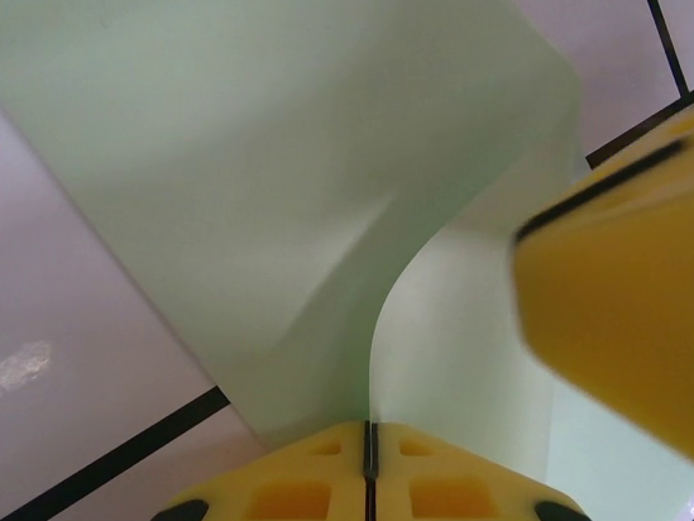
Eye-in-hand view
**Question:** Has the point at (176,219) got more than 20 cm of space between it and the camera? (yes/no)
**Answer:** no

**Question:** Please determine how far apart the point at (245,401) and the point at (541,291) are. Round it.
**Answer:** ~5 cm

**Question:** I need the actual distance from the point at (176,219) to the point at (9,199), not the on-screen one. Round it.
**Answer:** ~2 cm

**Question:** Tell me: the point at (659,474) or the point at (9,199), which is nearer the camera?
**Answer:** the point at (9,199)

